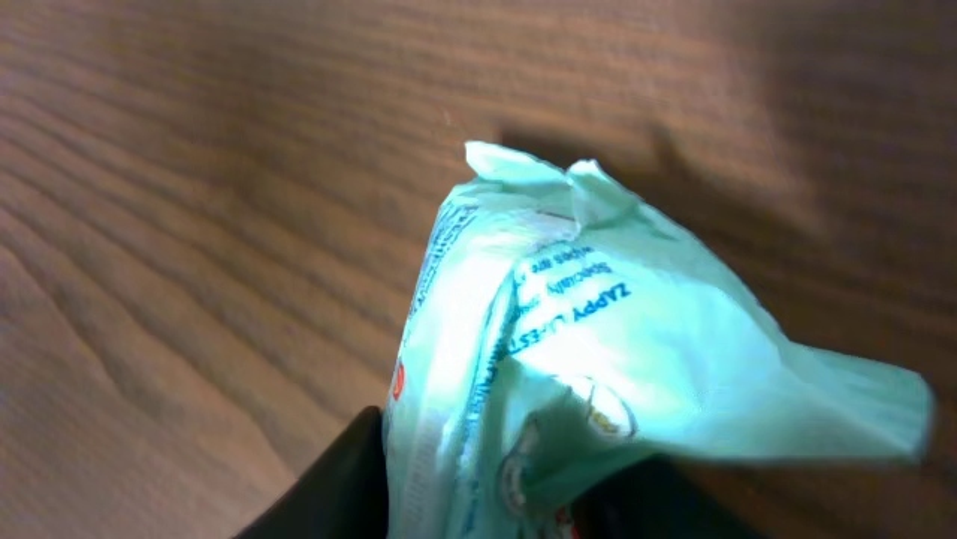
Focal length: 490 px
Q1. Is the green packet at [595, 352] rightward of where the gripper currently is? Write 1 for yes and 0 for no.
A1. 1

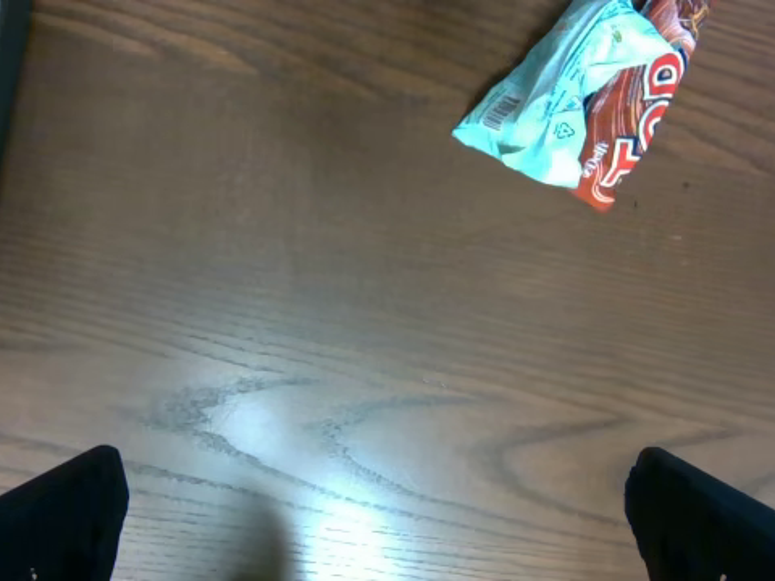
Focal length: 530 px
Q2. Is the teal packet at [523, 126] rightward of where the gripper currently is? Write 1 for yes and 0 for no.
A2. 1

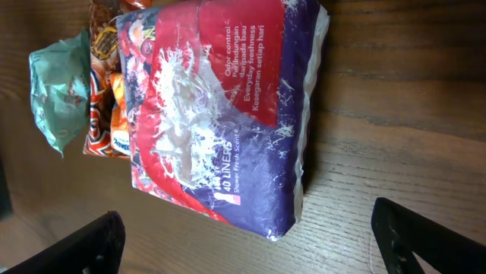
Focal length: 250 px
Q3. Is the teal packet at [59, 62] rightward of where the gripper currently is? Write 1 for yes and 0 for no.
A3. 0

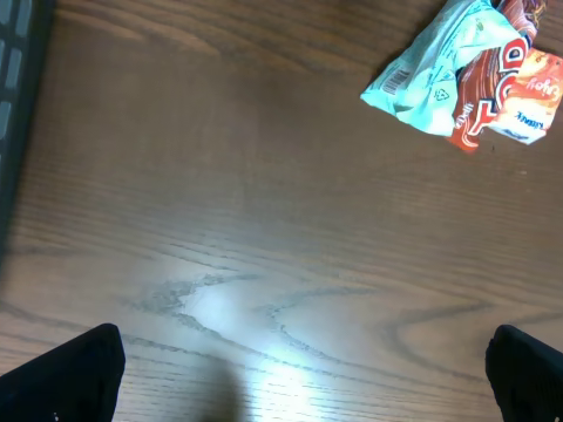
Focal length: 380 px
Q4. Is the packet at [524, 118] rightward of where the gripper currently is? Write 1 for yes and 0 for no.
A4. 1

